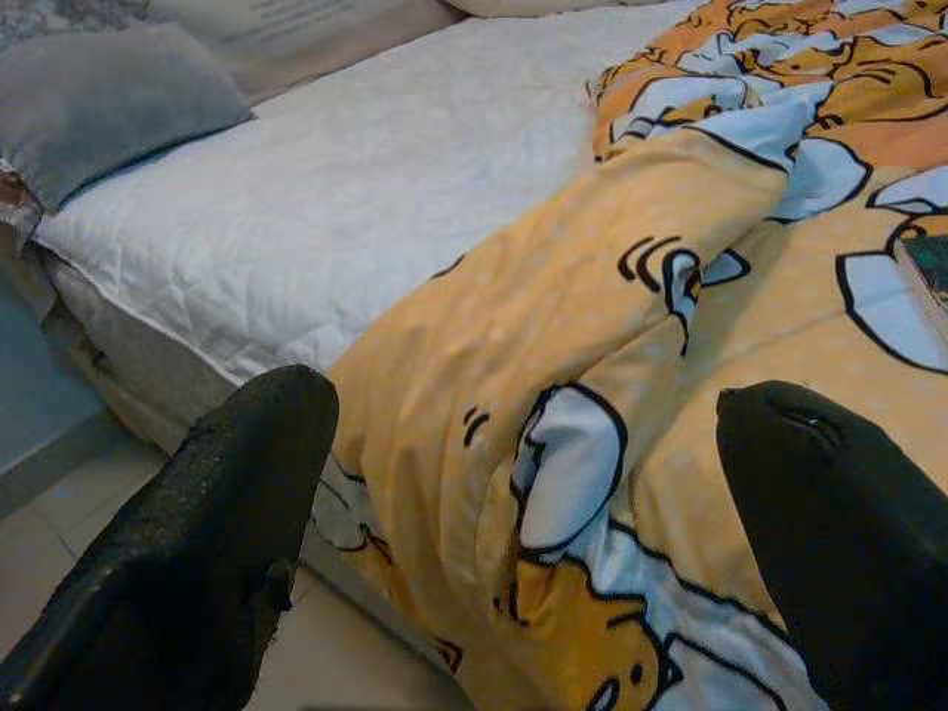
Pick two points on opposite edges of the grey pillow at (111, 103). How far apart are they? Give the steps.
Physical size: about 21.3 cm
Endpoints: (78, 33), (137, 157)
Apparent size = sqrt((137 - 78)^2 + (157 - 33)^2) = 137 px
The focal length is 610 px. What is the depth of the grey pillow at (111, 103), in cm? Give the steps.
Depth = focal length * physical size / apparent size = 610 * 21.3 / 137 = 94.8 cm
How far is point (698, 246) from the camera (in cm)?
35.2
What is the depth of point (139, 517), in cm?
6.1
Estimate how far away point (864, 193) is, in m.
0.46
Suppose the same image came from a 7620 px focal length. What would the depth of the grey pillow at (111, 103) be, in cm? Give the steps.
Depth = focal length * physical size / apparent size = 7620 * 21.3 / 137 = 1184.7 cm
